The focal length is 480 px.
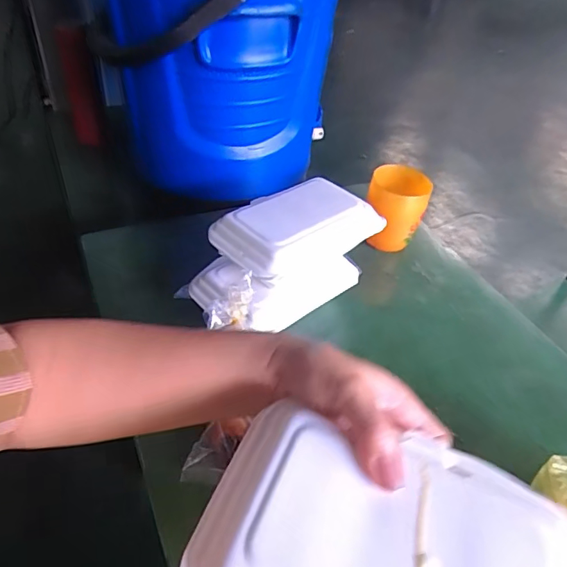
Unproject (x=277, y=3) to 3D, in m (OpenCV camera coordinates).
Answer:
(-0.007, -0.340, 0.582)

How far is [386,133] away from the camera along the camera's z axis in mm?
2599

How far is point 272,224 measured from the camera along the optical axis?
49.9cm

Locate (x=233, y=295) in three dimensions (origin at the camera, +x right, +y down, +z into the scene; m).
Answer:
(-0.047, 0.011, 0.444)

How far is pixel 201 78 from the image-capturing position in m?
0.62

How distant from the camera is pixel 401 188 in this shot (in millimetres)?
657

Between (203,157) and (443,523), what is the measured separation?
2.021 ft

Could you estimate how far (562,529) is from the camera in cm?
23.6

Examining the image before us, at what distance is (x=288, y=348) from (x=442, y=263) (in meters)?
0.46

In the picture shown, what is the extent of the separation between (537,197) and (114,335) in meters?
2.10

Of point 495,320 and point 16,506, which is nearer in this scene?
point 495,320

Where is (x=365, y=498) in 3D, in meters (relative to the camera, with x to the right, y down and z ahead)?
(0.039, 0.103, 0.230)

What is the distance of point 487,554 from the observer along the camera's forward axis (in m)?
0.22

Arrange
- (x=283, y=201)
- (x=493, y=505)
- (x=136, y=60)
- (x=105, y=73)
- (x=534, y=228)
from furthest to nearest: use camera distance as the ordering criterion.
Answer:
1. (x=534, y=228)
2. (x=105, y=73)
3. (x=136, y=60)
4. (x=283, y=201)
5. (x=493, y=505)

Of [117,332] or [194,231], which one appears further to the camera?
[194,231]

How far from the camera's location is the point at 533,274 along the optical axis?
5.431 feet

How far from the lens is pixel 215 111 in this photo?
658 mm

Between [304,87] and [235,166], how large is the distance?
15.3 centimetres

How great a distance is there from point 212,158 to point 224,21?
206 millimetres

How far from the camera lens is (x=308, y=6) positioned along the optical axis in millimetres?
618

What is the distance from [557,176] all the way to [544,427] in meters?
2.06

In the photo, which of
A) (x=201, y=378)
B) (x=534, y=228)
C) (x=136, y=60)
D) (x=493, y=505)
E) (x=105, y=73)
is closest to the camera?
(x=493, y=505)
